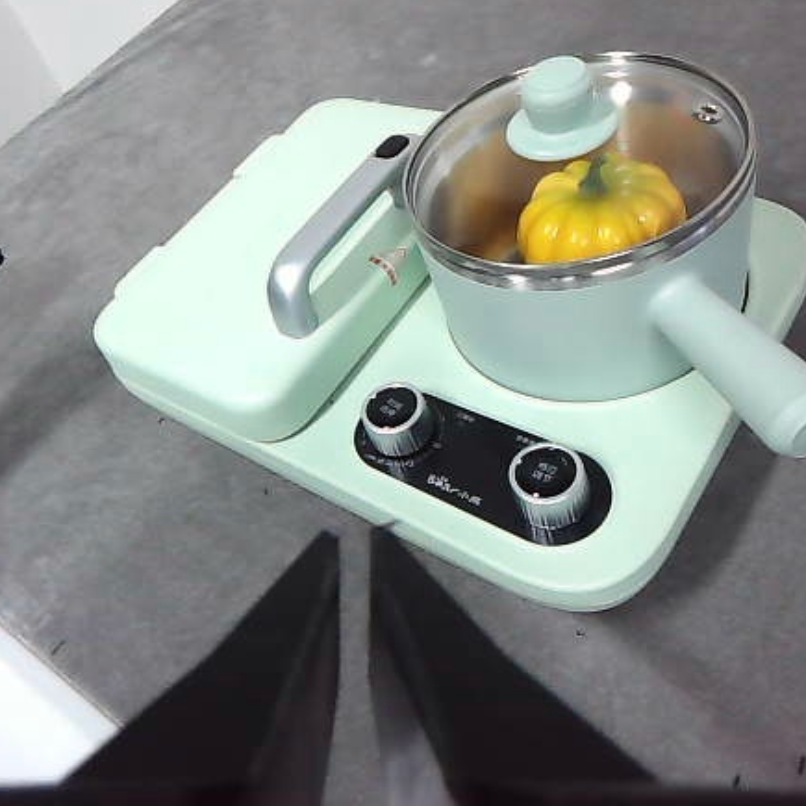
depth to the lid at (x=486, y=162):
43.8 cm
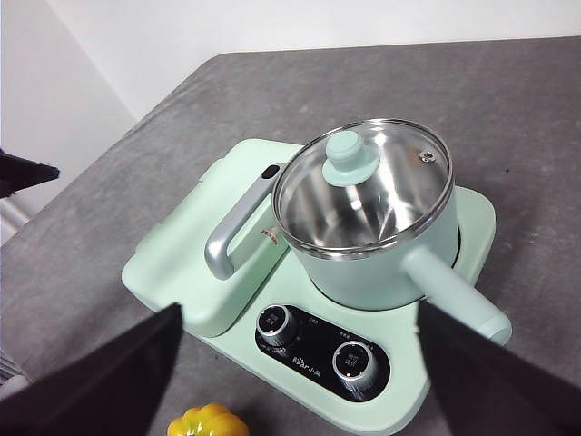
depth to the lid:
32.8 cm
